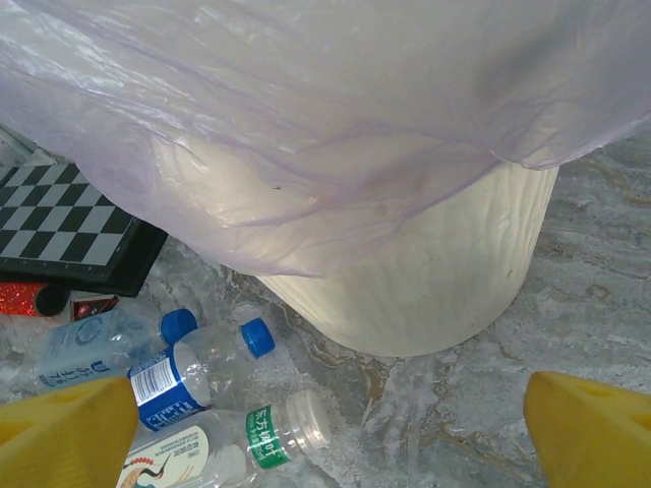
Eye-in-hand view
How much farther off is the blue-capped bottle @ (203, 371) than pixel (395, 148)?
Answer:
209 mm.
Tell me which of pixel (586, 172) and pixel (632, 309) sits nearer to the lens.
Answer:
Pixel (632, 309).
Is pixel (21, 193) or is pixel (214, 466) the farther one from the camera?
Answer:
Pixel (21, 193).
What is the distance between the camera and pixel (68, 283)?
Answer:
458 mm.
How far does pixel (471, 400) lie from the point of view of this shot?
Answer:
277 mm.
